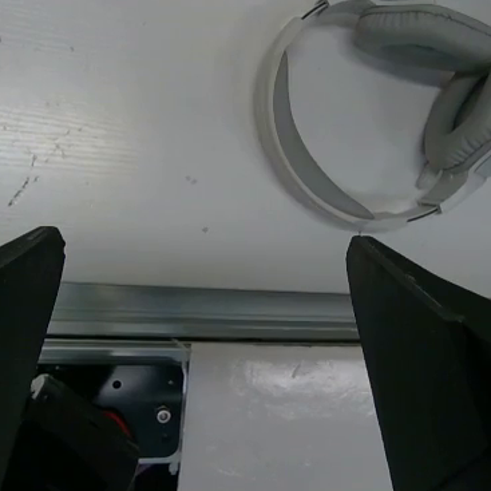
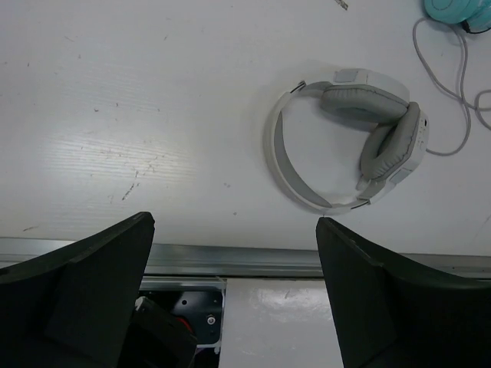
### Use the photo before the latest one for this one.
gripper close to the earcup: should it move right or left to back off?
Left

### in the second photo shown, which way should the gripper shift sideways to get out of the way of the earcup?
Left

